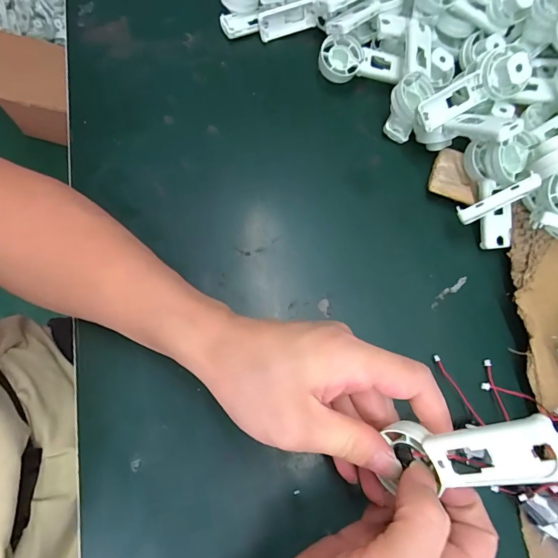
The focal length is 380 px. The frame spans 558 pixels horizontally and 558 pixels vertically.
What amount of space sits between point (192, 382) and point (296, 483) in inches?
4.00

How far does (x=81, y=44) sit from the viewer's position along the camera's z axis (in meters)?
0.37

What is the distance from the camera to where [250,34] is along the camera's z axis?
38.4cm

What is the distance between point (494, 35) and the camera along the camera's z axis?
1.113 feet

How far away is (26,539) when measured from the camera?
0.30 m

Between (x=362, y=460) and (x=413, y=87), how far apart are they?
303mm

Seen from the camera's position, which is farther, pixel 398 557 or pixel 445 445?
pixel 445 445

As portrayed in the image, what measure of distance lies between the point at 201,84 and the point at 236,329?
276 millimetres

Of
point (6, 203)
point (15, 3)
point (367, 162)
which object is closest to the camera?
point (6, 203)

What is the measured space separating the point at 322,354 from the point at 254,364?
3.5 cm

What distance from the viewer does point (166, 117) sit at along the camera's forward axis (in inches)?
13.69

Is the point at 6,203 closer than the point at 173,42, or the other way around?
the point at 6,203

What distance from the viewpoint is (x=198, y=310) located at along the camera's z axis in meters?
0.21

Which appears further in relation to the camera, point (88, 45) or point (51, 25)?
point (51, 25)

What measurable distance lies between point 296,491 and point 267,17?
41.8cm

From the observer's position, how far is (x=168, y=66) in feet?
1.23

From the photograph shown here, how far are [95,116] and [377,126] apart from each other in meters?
0.26

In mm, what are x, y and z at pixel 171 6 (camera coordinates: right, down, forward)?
(-114, -291, 406)

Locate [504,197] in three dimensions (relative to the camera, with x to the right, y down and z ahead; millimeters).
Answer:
(169, -61, 285)

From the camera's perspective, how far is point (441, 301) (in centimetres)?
30.9

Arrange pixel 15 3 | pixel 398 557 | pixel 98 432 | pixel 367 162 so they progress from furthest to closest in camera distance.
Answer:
pixel 15 3 → pixel 367 162 → pixel 98 432 → pixel 398 557

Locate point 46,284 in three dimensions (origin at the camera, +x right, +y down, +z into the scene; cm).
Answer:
(-15.4, 0.3, 25.2)

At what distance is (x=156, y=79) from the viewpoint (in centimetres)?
36.7
